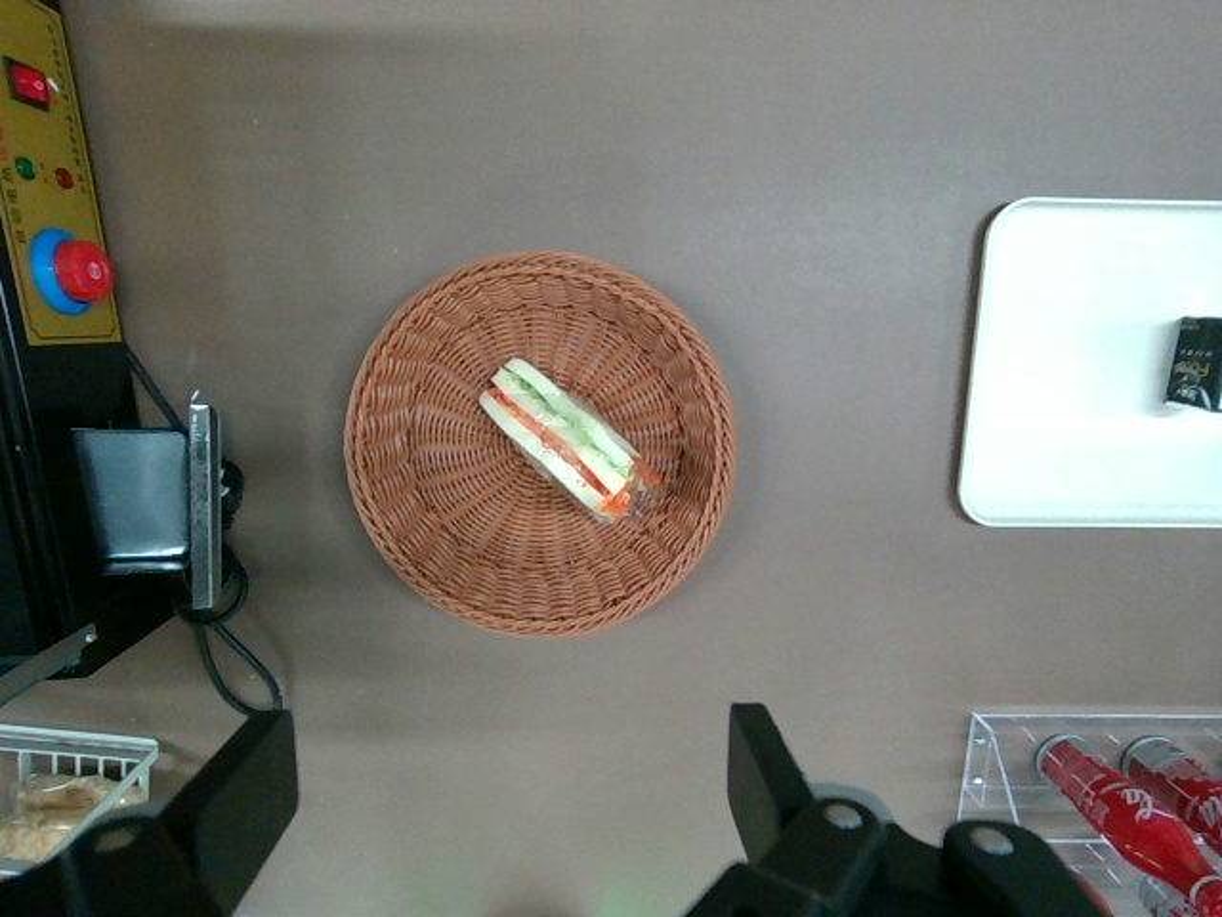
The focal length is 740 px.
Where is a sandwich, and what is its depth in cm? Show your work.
Pixel: (569, 440)
Edge pixels: (541, 467), (590, 411)
Size in the image = sqrt((590 - 541)**2 + (467 - 411)**2) = 74 px
True size ~ 5.2 cm
Distance = focal length * true size / size in the image = 740 * 5.2 / 74 = 52.0 cm
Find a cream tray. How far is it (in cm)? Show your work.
Pixel: (1070, 383)
Edge pixels: (1089, 199), (1089, 526)
Size in the image = 526 - 199 = 327 px
True size ~ 27.0 cm
Distance = focal length * true size / size in the image = 740 * 27.0 / 327 = 61.1 cm
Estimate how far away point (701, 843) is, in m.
0.691
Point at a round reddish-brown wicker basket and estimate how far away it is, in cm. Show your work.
Pixel: (442, 526)
Edge pixels: (344, 444), (736, 444)
Size in the image = 736 - 344 = 392 px
True size ~ 29.4 cm
Distance = focal length * true size / size in the image = 740 * 29.4 / 392 = 55.5 cm
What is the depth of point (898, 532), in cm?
63.5
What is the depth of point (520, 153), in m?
0.568
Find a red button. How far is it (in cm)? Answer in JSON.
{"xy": [58, 268], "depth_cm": 50.4}
